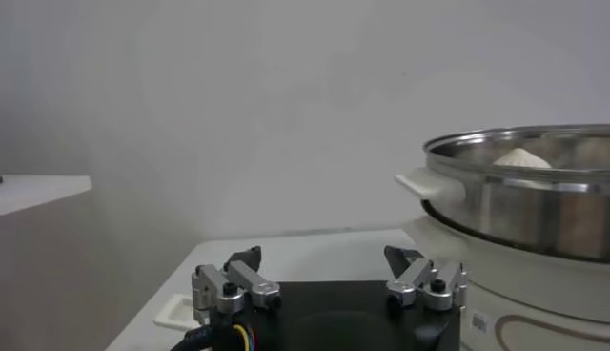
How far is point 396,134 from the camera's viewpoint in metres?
0.659

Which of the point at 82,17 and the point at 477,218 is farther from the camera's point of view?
the point at 82,17

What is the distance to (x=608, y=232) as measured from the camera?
227mm

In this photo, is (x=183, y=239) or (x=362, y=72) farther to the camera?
(x=183, y=239)

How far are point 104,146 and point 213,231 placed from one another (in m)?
0.312

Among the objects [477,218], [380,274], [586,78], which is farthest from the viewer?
[586,78]

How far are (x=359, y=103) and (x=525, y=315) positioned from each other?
1.549 ft

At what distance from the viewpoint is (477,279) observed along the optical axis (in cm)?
30.2

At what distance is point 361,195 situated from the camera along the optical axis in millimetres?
696

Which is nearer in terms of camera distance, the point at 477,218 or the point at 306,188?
the point at 477,218

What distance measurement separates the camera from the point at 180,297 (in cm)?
34.8

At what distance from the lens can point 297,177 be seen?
0.696 m

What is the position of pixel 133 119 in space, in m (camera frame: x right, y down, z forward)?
(-0.377, -0.134, 0.688)

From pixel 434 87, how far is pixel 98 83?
0.707 meters

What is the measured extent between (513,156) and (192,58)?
598 mm

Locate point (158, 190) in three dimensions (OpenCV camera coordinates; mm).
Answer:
(-339, 22, 725)

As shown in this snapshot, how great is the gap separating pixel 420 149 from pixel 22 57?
874 mm

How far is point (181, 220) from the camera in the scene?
74.1cm

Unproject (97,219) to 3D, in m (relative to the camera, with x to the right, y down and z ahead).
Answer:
(-0.502, 0.094, 0.755)

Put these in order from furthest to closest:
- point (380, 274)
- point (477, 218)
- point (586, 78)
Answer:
point (586, 78) > point (380, 274) > point (477, 218)

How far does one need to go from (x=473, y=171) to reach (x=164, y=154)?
631 mm

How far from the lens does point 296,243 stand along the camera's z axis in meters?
0.680

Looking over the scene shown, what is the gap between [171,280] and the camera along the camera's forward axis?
588mm
